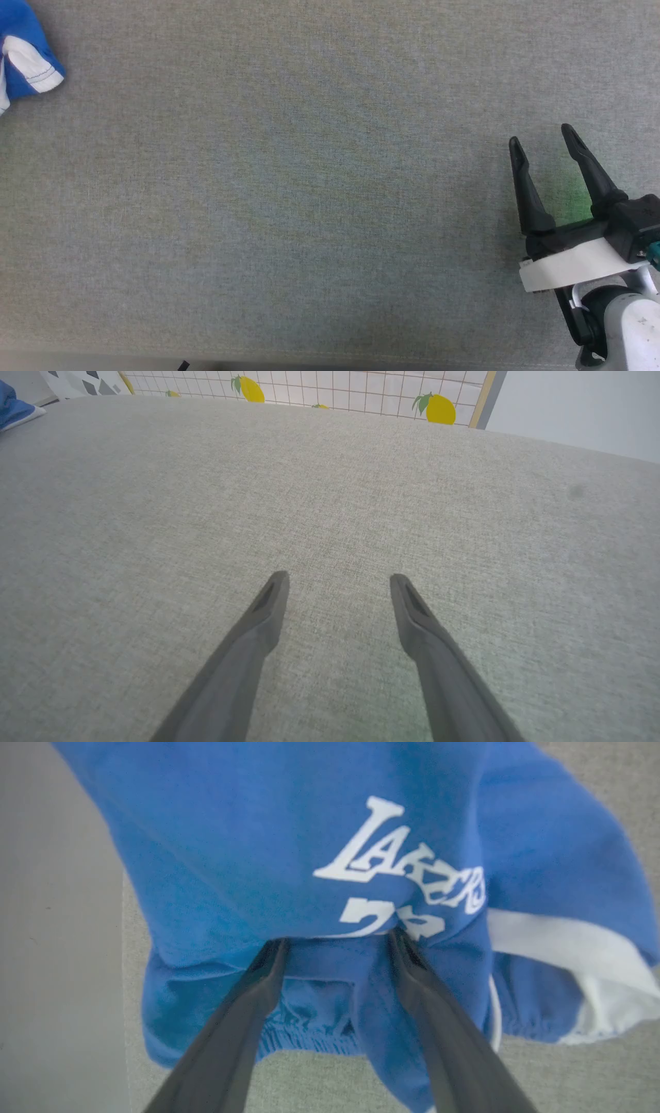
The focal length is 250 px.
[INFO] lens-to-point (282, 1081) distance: 13 cm
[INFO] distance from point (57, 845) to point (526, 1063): 88 cm
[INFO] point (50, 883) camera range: 57 cm
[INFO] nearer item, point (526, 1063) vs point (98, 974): point (526, 1063)
